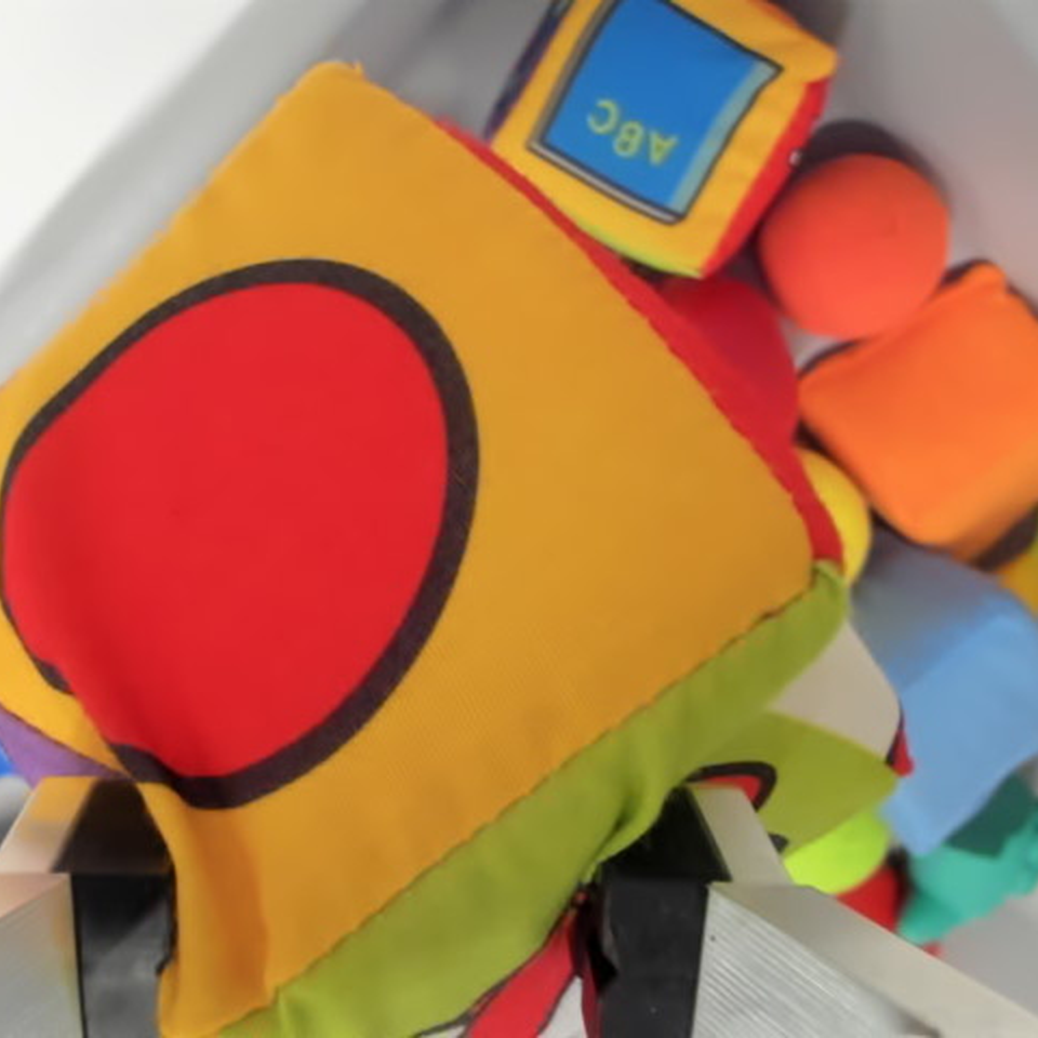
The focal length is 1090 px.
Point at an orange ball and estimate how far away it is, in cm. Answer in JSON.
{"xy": [855, 236], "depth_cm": 35.2}
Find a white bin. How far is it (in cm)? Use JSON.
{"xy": [972, 81], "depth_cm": 32.0}
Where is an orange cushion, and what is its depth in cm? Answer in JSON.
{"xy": [946, 411], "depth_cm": 38.9}
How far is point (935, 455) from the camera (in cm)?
38.8
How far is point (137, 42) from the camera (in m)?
0.380
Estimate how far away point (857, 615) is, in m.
0.399
